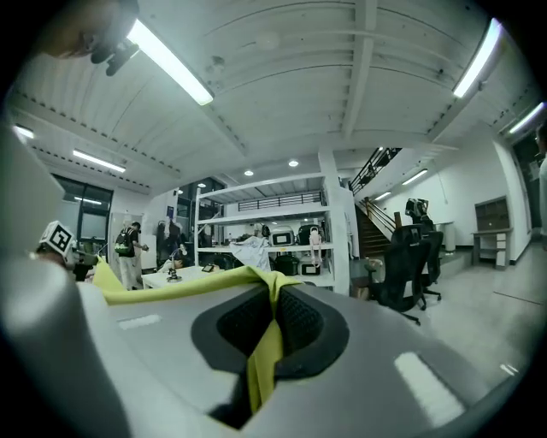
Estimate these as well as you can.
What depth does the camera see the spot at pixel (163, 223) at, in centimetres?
It's roughly 352.4 cm from the lens.
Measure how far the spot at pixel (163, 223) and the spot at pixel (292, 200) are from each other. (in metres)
The distance is about 6.448 m.
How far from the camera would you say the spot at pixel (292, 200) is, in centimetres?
It's 767.9 cm away.
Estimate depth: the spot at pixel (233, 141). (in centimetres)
Estimated at 191.4 cm.
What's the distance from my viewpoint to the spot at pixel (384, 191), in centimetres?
I'd estimate 448.3 cm.
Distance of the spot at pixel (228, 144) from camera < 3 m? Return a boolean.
true
